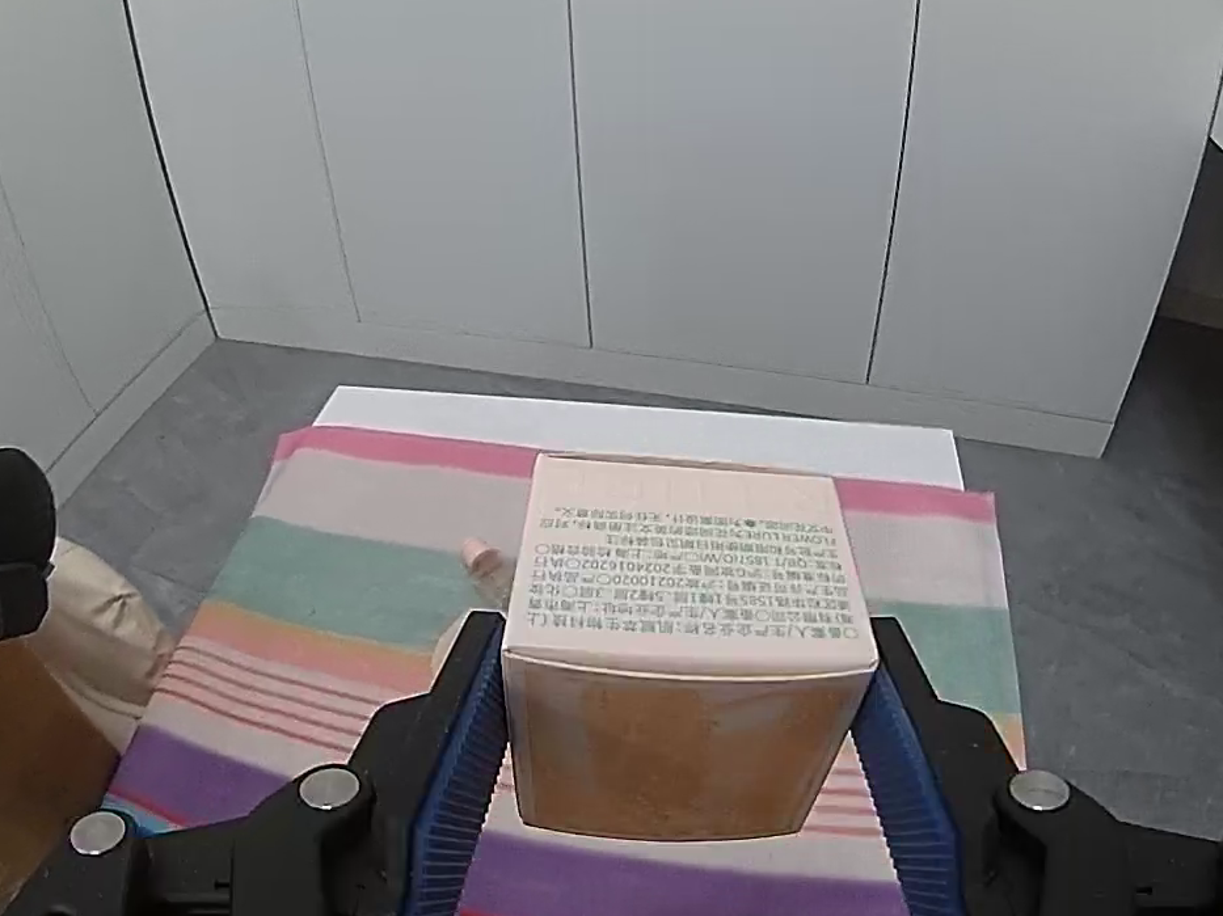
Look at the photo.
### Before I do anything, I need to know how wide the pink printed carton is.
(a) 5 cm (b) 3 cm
a

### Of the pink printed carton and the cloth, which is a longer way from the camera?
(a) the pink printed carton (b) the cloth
b

